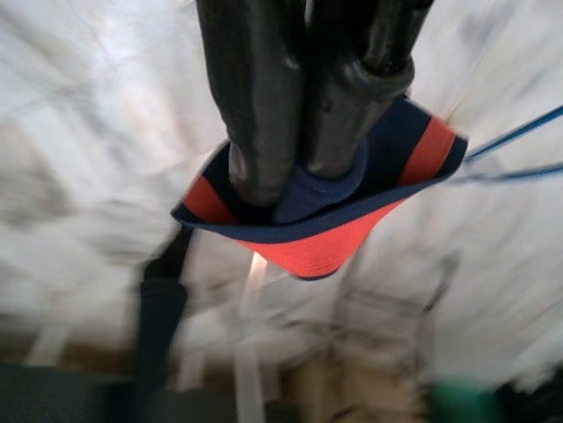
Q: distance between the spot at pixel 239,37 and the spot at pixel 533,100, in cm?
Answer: around 110.0 centimeters
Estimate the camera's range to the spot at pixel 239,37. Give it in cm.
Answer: around 7.9 centimeters
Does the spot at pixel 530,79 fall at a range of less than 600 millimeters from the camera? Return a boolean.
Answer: false
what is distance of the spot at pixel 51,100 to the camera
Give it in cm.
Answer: around 83.4 centimeters
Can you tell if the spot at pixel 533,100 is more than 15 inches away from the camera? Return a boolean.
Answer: true
